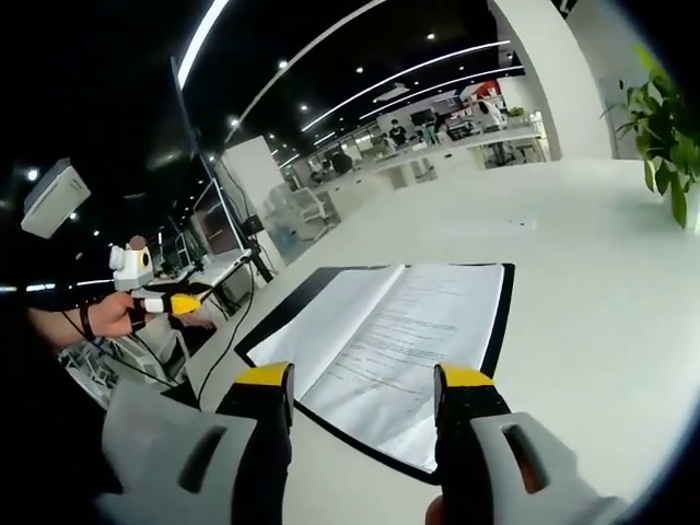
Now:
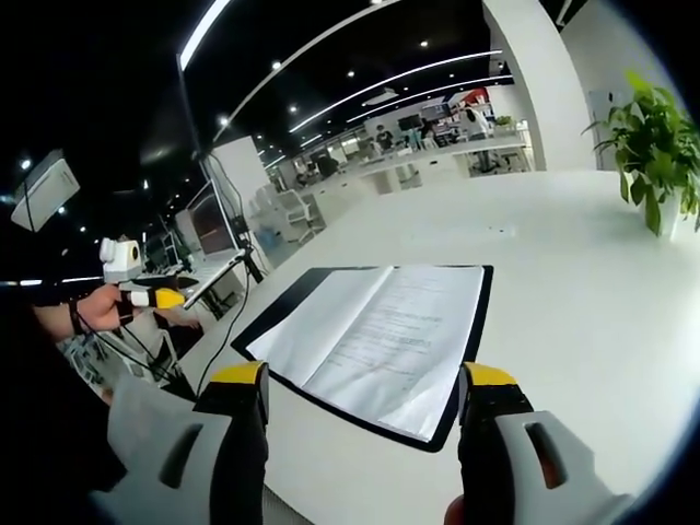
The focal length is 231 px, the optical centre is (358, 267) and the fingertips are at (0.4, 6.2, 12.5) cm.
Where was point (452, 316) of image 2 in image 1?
[468, 323]
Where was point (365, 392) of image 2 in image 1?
[366, 411]
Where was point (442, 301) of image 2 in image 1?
[457, 305]
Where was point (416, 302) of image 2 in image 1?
[428, 307]
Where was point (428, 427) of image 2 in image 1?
[434, 456]
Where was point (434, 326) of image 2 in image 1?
[448, 335]
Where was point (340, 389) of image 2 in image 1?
[339, 406]
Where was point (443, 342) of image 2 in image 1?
[457, 354]
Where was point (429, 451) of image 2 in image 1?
[432, 483]
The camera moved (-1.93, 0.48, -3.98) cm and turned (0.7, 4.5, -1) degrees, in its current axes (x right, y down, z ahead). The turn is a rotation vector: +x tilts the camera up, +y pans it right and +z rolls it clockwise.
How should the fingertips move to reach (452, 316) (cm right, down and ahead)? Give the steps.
In image 1: (468, 323)
Lens distortion: too large to triangulate
Depth ≈ 30.4 cm
Right of the camera ≈ 13.2 cm
Down from the camera ≈ 7.0 cm
Offset = (right, down, depth) - fingertips = (13.2, 7.0, 30.4) - (0.4, 6.2, 12.5) = (12.8, 0.8, 17.9) cm
Between the fingers? no
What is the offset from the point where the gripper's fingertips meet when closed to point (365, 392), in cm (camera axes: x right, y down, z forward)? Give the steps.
In image 1: (366, 411)
Lens distortion: too large to triangulate
Depth ≈ 24.6 cm
Right of the camera ≈ 0.8 cm
Down from the camera ≈ 14.8 cm
Offset = (right, down, depth) - fingertips = (0.8, 14.8, 24.6) - (0.4, 6.2, 12.5) = (0.4, 8.6, 12.1) cm
Between the fingers? no
